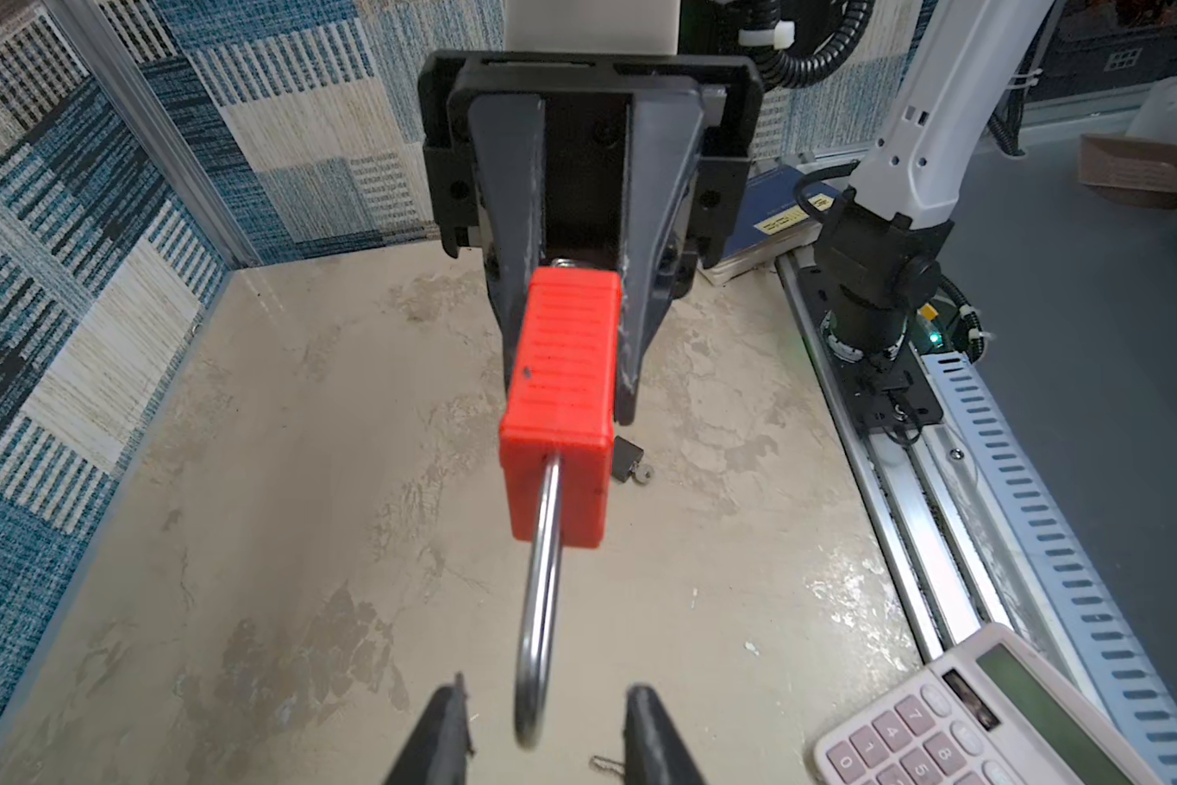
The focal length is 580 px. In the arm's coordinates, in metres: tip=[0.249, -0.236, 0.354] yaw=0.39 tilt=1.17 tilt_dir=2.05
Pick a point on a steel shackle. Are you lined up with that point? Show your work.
Steel shackle: pixel (540, 606)
Spot straight below the gripper: (541, 724)
Offset right in the picture ≈ 0.003 m
Offset up in the picture ≈ 0.014 m
Picture right, in the arm's axes = (cos(yaw), sin(yaw)) = (cos(0.39), sin(0.39)) = (0.925, 0.380)
Picture up, in the arm's axes = (-sin(yaw), cos(yaw)) = (-0.380, 0.925)
Move = offset right × picture right + offset up × picture up = 0.003 × (0.925, 0.380) + 0.014 × (-0.380, 0.925) = (-0.003, 0.014) m
Goal = tip + move = (0.249, -0.236) + (-0.003, 0.014) = (0.246, -0.222) m
Length of the move = √((-0.003)² + 0.014²) = 0.014 m
Lined up (within 0.02 m)? 0.014 < 0.02, so yes
